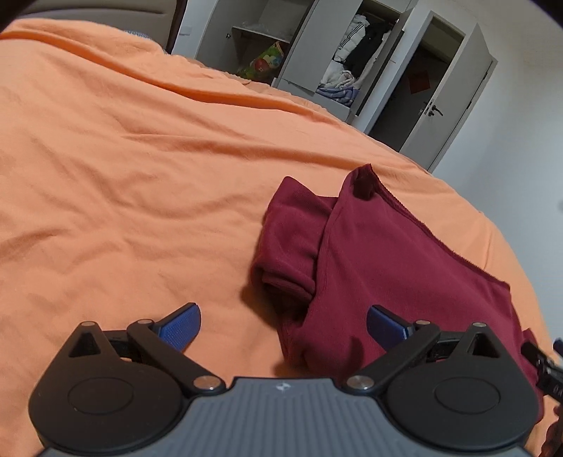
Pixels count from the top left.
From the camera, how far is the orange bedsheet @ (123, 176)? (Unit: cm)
About 20.6 centimetres.
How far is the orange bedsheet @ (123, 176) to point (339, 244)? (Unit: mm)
It's about 211 millimetres.
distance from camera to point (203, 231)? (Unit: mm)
About 213 millimetres from the camera.
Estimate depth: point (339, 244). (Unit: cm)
Approximately 24.1 centimetres.
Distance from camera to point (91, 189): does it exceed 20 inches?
no
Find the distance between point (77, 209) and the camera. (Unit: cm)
The depth is 16.8 centimetres.
